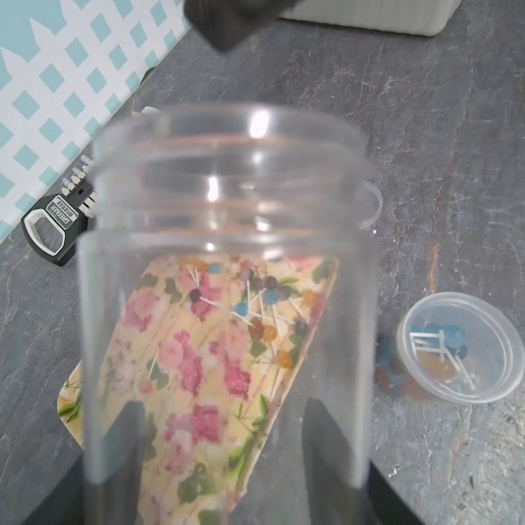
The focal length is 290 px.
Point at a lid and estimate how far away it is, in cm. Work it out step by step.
Position in the image: (460, 345)
Opposite edges: (427, 389), (497, 308)
Apparent span = sqrt((497 - 427)^2 + (389 - 308)^2) = 107 px
True span ≈ 5.6 cm
Depth = focal length * true span / apparent span = 290 * 5.6 / 107 = 15.2 cm
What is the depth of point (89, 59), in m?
0.52
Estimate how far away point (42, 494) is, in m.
0.31
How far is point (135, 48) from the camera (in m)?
0.57
